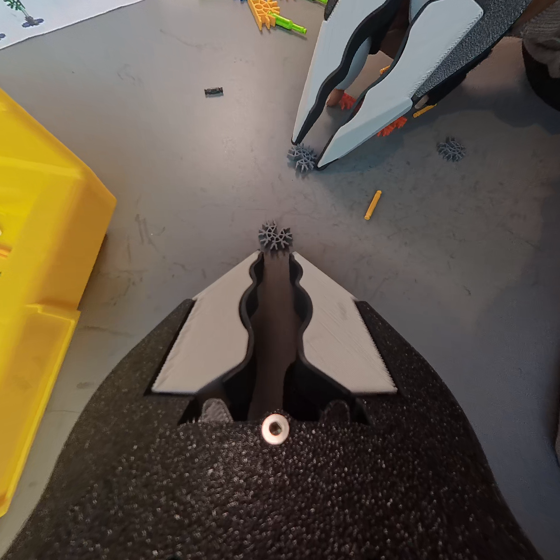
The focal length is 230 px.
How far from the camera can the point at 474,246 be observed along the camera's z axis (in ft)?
0.567

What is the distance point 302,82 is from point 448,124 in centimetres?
13.0

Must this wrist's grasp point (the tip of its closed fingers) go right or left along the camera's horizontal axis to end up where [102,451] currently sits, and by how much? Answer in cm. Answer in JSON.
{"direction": "left", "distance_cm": 3.9}

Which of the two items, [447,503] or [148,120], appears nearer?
[447,503]

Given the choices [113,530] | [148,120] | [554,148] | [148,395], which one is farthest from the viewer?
[554,148]

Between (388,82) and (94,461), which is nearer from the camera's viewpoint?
(94,461)

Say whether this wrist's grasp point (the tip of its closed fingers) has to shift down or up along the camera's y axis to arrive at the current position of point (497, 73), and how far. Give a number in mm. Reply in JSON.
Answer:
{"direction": "up", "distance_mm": 182}

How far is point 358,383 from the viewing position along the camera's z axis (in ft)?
0.216

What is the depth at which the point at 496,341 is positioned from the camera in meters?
0.155

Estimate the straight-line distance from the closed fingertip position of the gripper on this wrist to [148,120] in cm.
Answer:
14.7

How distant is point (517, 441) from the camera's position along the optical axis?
5.50 inches

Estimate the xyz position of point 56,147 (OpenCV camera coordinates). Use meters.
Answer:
(-0.090, -0.054, 0.095)

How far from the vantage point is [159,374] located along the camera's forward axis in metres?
0.068

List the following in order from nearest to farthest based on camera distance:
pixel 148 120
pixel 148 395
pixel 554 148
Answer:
pixel 148 395, pixel 148 120, pixel 554 148

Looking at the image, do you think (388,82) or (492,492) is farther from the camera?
(388,82)

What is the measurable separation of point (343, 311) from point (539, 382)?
16.2 centimetres

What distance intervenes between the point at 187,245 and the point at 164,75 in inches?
5.87

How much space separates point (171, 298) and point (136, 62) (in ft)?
0.650

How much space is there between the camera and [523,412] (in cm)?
14.5

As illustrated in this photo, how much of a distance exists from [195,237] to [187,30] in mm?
195

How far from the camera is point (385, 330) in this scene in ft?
0.272

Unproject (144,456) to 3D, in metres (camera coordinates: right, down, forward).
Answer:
(-0.027, 0.036, 0.047)

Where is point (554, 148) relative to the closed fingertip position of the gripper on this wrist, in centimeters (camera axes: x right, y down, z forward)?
(23.9, -10.0, 5.2)

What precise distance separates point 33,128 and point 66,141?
0.106 meters

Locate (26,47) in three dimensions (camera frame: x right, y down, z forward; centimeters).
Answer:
(-19.7, -18.1, 18.3)

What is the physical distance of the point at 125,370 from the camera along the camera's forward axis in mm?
68

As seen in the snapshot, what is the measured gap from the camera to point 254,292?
0.340ft
